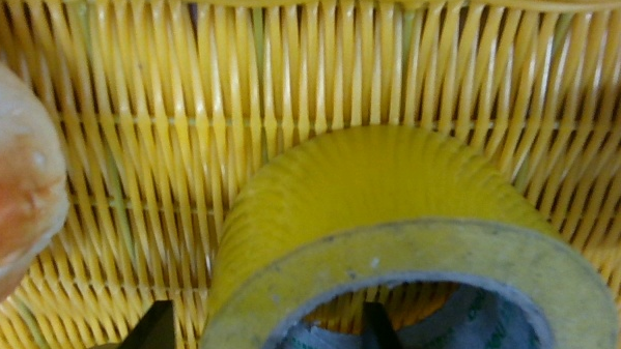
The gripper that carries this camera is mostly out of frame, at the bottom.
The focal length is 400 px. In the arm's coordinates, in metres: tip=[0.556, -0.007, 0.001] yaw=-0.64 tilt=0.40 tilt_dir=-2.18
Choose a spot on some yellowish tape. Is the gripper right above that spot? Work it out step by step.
Yellowish tape: at (372, 186)
Going straight down, the gripper lands at: (267, 325)
Gap right in the picture ~ 0.032 m
Gap up in the picture ~ 0.085 m
Picture right, in the arm's axes = (cos(yaw), sin(yaw)) = (cos(-0.64), sin(-0.64)) = (0.802, -0.597)
Picture up, in the arm's axes = (-sin(yaw), cos(yaw)) = (0.597, 0.802)
Move = gap right * picture right + gap up * picture up = 0.032 * (0.802, -0.597) + 0.085 * (0.597, 0.802) = (0.076, 0.049) m
Goal = tip + move = (0.556, -0.007) + (0.076, 0.049) = (0.632, 0.042) m
Distance to move = sqrt(0.076**2 + 0.049**2) = 0.090 m
Lined up (within 0.02 m)? 0.090 >= 0.02, so no
